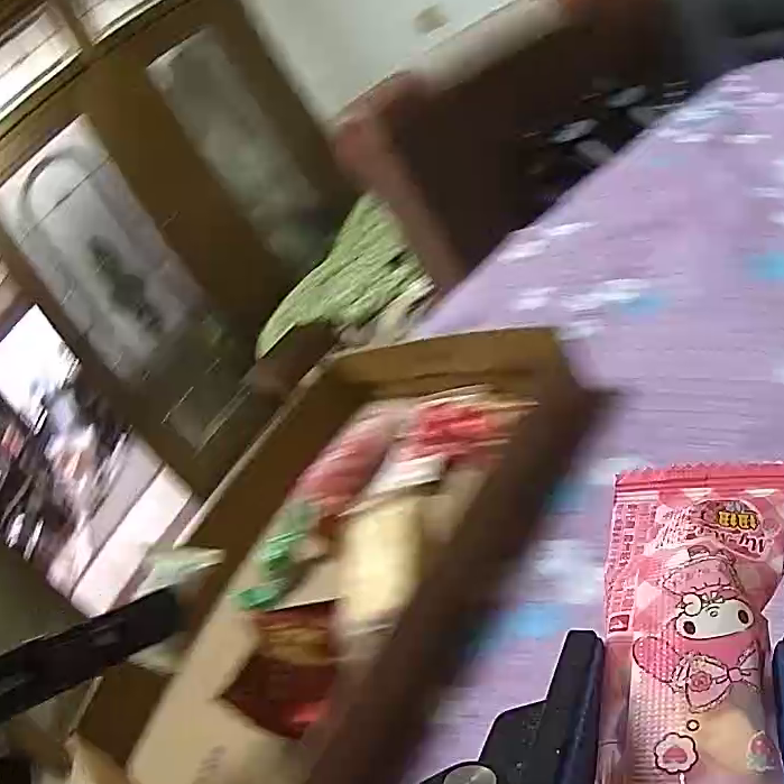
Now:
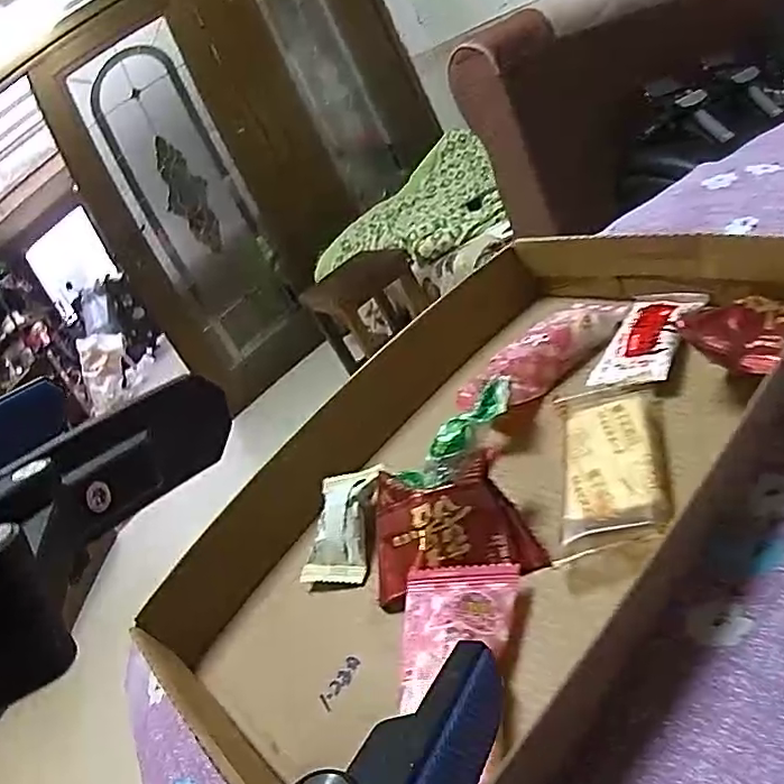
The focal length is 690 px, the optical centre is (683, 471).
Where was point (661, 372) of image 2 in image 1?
[430, 473]
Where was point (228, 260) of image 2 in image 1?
[176, 348]
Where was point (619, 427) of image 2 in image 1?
[390, 532]
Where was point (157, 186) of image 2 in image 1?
[95, 287]
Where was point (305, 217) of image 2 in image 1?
[249, 291]
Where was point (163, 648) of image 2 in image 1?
[98, 750]
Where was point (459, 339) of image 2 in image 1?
[296, 454]
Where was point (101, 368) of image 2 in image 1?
[74, 469]
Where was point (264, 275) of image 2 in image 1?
[217, 355]
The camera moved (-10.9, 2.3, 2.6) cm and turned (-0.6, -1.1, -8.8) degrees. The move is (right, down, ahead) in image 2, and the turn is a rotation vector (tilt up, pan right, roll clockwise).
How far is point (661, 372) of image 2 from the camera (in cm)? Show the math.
Match in image 1: (430, 473)
Lens distortion: too large to triangulate
Depth ≈ 29.6 cm
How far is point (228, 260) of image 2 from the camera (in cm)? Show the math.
Match in image 1: (176, 348)
Lens distortion: too large to triangulate
Depth ≈ 241.7 cm
